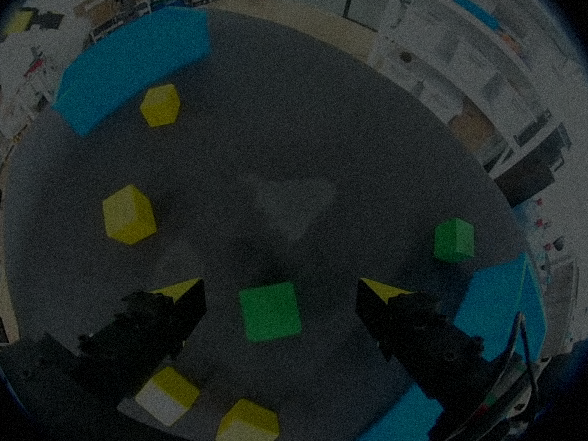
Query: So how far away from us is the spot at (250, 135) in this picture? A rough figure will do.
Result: 17cm
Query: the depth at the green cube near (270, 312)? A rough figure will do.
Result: 10cm
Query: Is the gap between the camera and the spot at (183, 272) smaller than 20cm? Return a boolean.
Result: True
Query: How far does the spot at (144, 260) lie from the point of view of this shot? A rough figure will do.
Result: 13cm
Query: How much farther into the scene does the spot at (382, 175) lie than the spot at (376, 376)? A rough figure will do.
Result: 5cm
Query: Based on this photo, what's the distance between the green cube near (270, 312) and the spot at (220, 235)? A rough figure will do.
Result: 7cm
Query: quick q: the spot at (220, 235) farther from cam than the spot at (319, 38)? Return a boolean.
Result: False
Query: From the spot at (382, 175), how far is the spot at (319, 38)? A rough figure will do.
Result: 219cm
